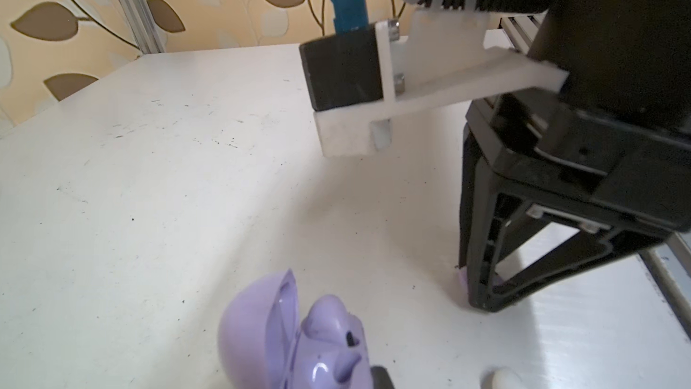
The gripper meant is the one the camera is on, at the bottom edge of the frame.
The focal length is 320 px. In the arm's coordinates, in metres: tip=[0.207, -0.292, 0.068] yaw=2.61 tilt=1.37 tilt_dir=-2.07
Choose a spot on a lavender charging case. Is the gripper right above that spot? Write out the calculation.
Lavender charging case: at (289, 361)
Where the gripper would land: (331, 383)
Offset right in the picture ≈ -0.009 m
Offset up in the picture ≈ 0.000 m
Picture right, in the arm's axes = (cos(yaw), sin(yaw)) = (cos(2.61), sin(2.61)) = (-0.862, 0.507)
Picture up, in the arm's axes = (-sin(yaw), cos(yaw)) = (-0.507, -0.862)
Move = offset right × picture right + offset up × picture up = -0.009 × (-0.862, 0.507) + 0.000 × (-0.507, -0.862) = (0.008, -0.005) m
Goal = tip + move = (0.207, -0.292) + (0.008, -0.005) = (0.215, -0.297) m
Distance to move = √(0.008² + (-0.005)²) = 0.009 m
Lined up (within 0.02 m)? 0.009 < 0.02, so yes
